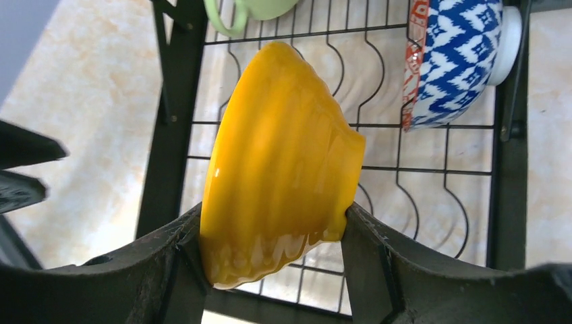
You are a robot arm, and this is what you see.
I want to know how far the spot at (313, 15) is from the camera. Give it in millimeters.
Somewhere near 284 millimeters.
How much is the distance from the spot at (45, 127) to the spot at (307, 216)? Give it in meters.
approx 0.492 meters
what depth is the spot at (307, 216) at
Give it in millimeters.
It's 116 millimeters away.
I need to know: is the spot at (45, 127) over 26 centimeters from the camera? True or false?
true
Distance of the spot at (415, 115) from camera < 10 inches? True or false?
true
